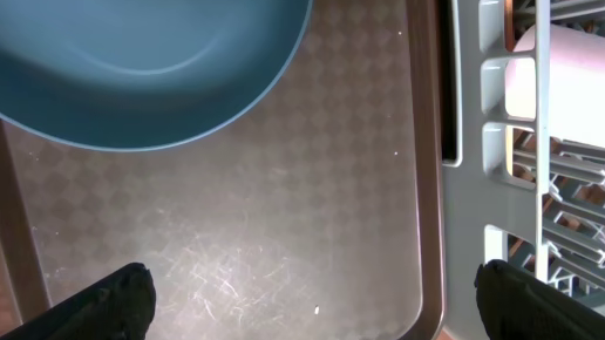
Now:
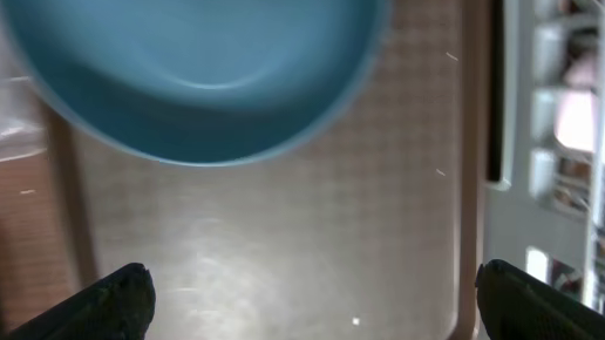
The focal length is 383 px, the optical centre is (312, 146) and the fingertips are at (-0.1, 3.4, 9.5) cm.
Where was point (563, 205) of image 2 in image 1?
[514, 178]
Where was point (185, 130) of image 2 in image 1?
[116, 115]
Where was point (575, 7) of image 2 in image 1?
out of view
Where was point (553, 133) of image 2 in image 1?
[503, 104]
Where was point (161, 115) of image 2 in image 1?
[91, 101]
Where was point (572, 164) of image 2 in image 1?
[519, 133]
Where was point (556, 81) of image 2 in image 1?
[504, 52]
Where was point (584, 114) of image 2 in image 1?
[529, 84]
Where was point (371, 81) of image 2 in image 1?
[315, 61]
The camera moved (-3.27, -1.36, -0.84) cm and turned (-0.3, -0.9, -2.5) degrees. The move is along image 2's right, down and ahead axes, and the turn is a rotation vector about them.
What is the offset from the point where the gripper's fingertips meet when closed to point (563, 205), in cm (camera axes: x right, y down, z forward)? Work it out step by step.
Same point in image 1: (514, 178)
Lens distortion: small
With the camera's turn undone = (514, 178) rotated by (0.3, 0.9, 2.5) degrees = (520, 185)
Disparity in x = 520 - 563 = -43 px
Pixels from centre = 520 - 312 = 208 px
Depth = (focal length * move right - pixels from centre * move ahead) / disparity = (383 * (-3.27) - 208 * (-0.84)) / (-43) = (-1252.41 - (-174.72)) / (-43) = -1077.69 / (-43) = 25.1 cm
Right of the camera: about 16.7 cm
Down from the camera: about 3.9 cm
Offset = (right, down, depth) - fingertips = (16.7, 3.9, 25.1) - (-0.1, 3.4, 9.5) = (16.8, 0.5, 15.6) cm
Would the fingertips close on that exact spot? no
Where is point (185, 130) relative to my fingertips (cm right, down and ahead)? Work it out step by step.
Same point in image 1: (116, 115)
Lens distortion: small
With the camera's turn undone = (116, 115) rotated by (0.3, 0.9, 2.5) degrees = (125, 105)
Disparity in x = 125 - 185 = -60 px
Pixels from centre = 125 - 312 = -187 px
Depth = (focal length * move right - pixels from centre * move ahead) / disparity = (383 * (-3.27) - (-187) * (-0.84)) / (-60) = (-1252.41 - 157.08) / (-60) = -1409.49 / (-60) = 23.5 cm
Right of the camera = (x - centre x) * depth / focal length = (185 - 312) * 23.5 / 383 = -7.8 cm
Down from the camera = (y - centre y) * depth / focal length = (130 - 146) * 23.5 / 383 = -1.0 cm
Offset = (right, down, depth) - fingertips = (-7.8, -1.0, 23.5) - (-0.1, 3.4, 9.5) = (-7.7, -4.4, 14.0) cm
Would the fingertips close on that exact spot? no
